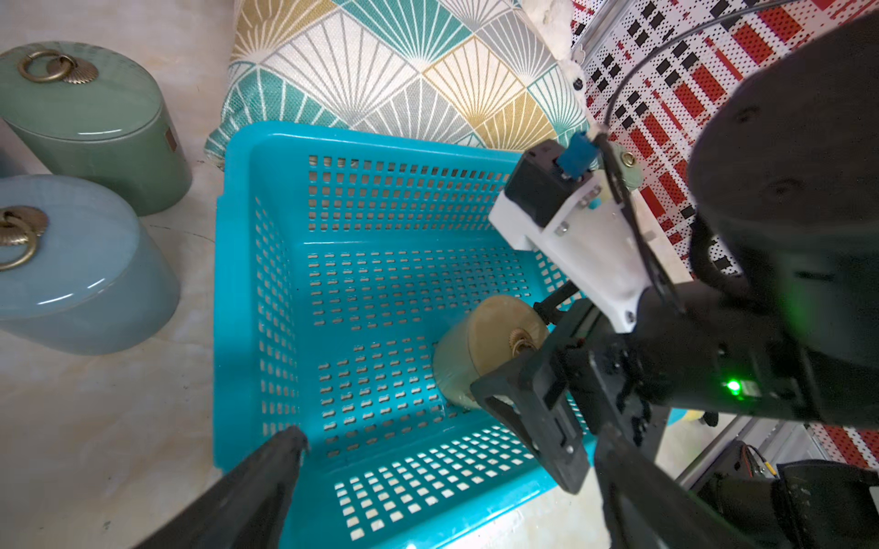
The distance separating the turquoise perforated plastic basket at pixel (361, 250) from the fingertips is 25.2 centimetres.
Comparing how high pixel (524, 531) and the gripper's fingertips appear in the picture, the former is lower.
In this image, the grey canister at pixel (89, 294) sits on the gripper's left.
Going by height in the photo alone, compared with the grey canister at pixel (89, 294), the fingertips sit lower.
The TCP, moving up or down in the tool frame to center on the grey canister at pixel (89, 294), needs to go 0.6 centimetres up.
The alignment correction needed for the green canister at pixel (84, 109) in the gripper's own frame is 22.1 centimetres left and 8.6 centimetres up.
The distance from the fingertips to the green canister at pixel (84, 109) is 28.0 centimetres.
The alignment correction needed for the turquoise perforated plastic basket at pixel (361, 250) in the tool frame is 8.4 centimetres left and 3.9 centimetres down.
